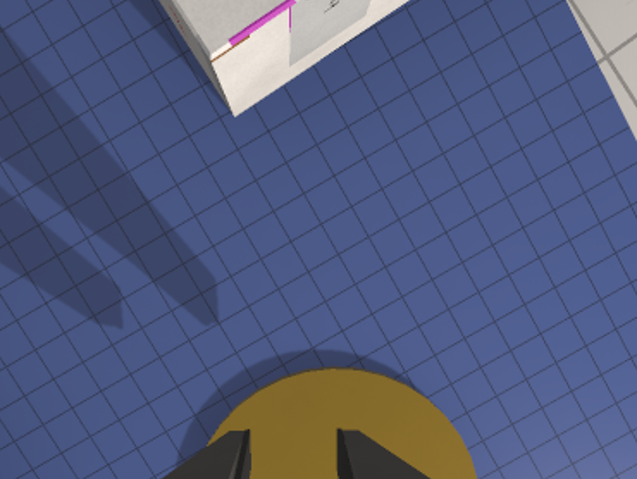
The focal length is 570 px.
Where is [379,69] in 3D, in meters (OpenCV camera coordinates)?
(0.019, -0.053, 0.187)

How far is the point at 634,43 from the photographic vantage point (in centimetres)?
19.3

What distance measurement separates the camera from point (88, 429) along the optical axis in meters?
0.181

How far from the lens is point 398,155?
187mm

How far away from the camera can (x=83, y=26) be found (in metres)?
0.181

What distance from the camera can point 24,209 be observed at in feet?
0.590

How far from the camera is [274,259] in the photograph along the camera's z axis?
0.185 meters

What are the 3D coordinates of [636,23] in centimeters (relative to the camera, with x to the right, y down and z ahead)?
(10.1, -6.8, 19.3)

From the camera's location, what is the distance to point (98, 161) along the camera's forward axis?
18.1 cm

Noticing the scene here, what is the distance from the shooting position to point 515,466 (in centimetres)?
19.1

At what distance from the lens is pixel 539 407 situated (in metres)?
0.191
